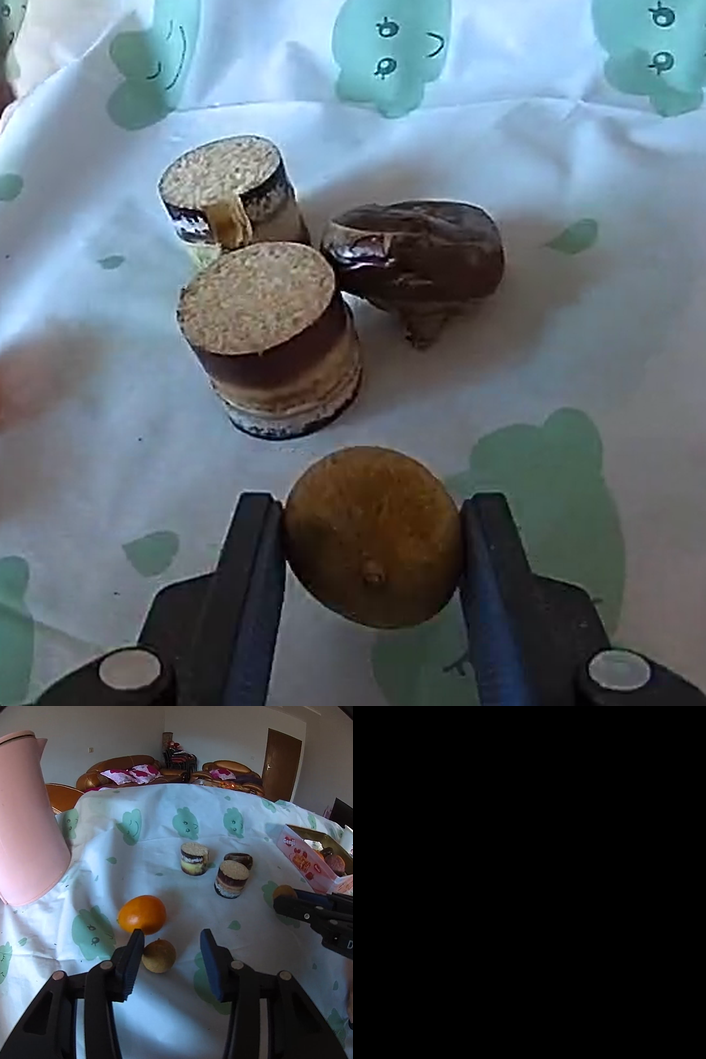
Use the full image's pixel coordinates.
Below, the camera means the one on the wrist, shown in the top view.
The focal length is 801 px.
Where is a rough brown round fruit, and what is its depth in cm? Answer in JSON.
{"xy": [370, 551], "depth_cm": 10.9}
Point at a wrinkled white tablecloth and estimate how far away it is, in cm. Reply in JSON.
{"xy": [616, 223], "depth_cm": 18.8}
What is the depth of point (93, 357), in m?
0.206
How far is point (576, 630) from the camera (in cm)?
8.7
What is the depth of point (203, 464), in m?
0.173
